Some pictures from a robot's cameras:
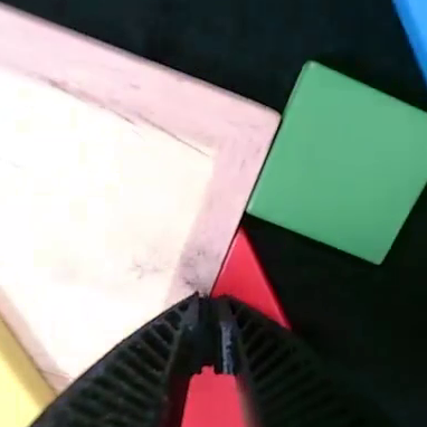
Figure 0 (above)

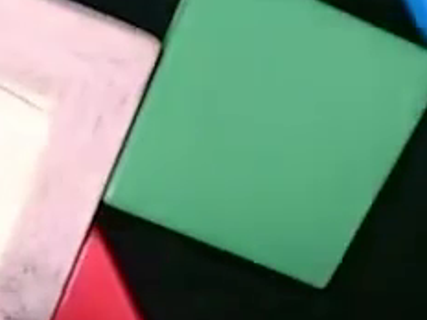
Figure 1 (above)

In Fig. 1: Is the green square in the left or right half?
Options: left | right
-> right
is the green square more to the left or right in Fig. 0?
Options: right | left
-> right
